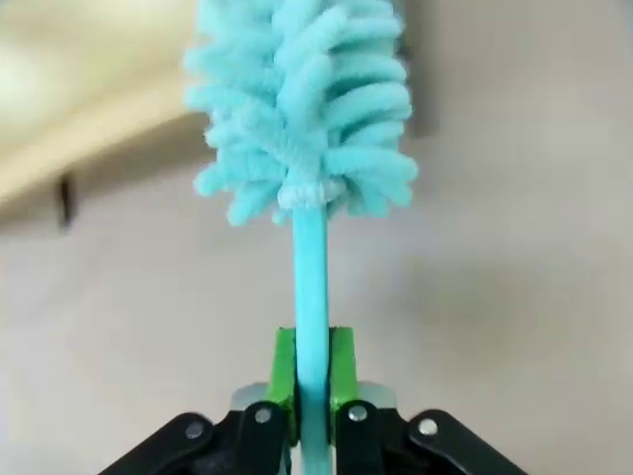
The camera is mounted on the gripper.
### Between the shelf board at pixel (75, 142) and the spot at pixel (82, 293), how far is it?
approx. 26.8 cm

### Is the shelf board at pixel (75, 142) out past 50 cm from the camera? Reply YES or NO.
NO

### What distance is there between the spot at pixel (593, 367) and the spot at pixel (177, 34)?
approx. 39.8 cm

